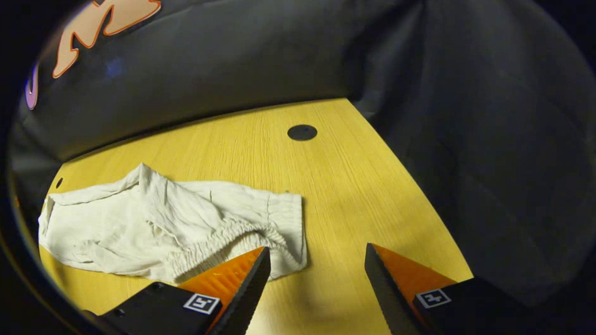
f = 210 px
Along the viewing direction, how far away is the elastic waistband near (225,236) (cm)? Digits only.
19.5

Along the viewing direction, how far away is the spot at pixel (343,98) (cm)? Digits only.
45.2

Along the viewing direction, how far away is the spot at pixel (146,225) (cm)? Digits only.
21.0

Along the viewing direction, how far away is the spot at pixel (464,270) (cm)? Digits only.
15.5

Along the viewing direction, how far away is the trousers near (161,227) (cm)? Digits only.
21.0

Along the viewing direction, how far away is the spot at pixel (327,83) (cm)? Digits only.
40.5

